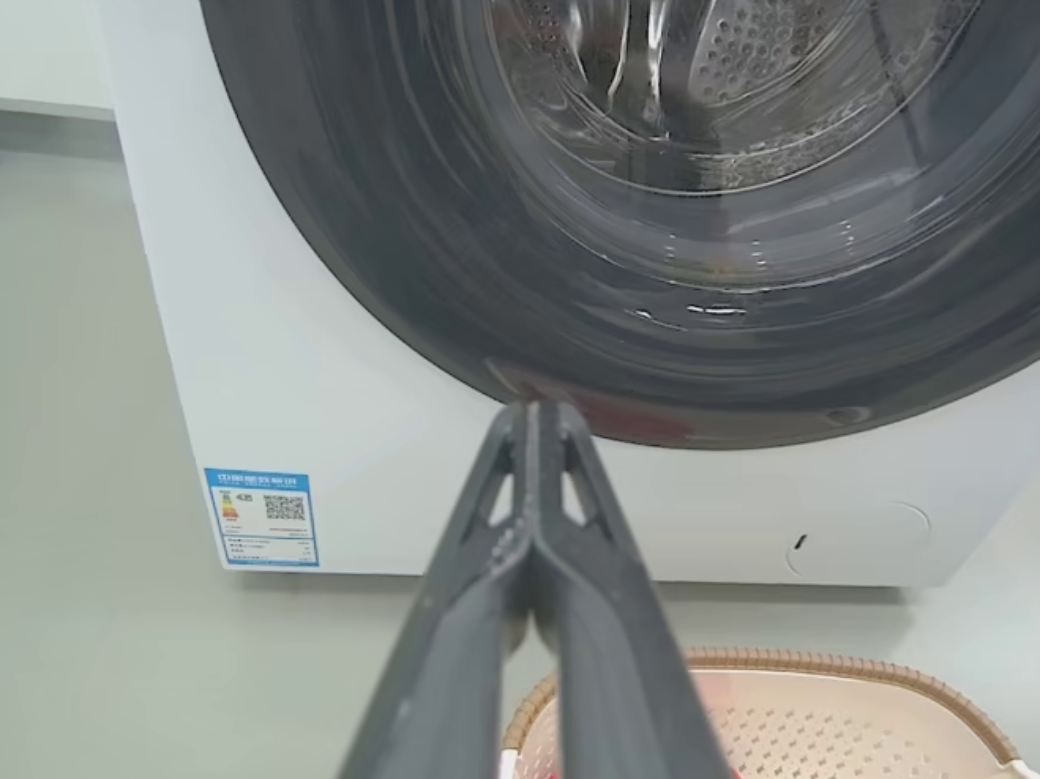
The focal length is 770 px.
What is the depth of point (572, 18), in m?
0.383
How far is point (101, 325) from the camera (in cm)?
83.0
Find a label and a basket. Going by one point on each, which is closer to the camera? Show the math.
Label: pixel (261, 503), depth ≈ 54.5 cm
Basket: pixel (884, 775), depth ≈ 49.2 cm
Comparison: 49.2 < 54.5
Closer to the camera: basket
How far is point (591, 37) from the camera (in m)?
0.392
